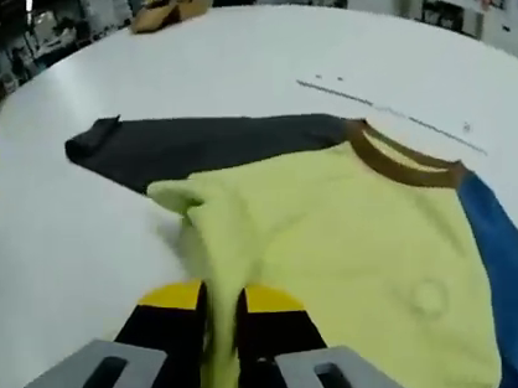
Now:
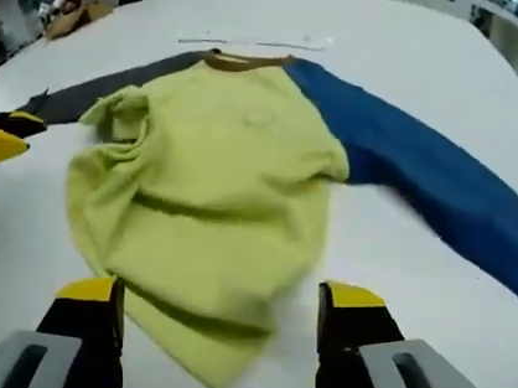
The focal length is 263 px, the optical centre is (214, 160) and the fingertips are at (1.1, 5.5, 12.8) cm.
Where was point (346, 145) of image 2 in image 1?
[503, 361]
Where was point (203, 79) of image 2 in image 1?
[349, 181]
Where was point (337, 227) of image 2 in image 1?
out of view
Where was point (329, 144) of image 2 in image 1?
[494, 366]
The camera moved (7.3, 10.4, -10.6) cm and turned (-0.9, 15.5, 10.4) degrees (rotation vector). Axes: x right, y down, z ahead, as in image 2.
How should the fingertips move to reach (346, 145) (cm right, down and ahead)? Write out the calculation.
Match in image 1: (503, 361)
Lens distortion: too large to triangulate
Estimated depth ≈ 19.8 cm
Right of the camera ≈ 10.8 cm
Down from the camera ≈ -1.2 cm
Offset = (right, down, depth) - fingertips = (10.8, -1.2, 19.8) - (1.1, 5.5, 12.8) = (9.7, -6.7, 7.0) cm
Between the fingers? no
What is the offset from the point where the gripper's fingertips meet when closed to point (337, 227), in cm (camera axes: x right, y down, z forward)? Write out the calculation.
Match in image 1: out of view, so can't triangulate
Estimated depth ≈ 15.9 cm
Right of the camera ≈ 8.2 cm
Down from the camera ≈ 4.5 cm
Offset = (right, down, depth) - fingertips = (8.2, 4.5, 15.9) - (1.1, 5.5, 12.8) = (7.1, -1.0, 3.1) cm
Between the fingers? no
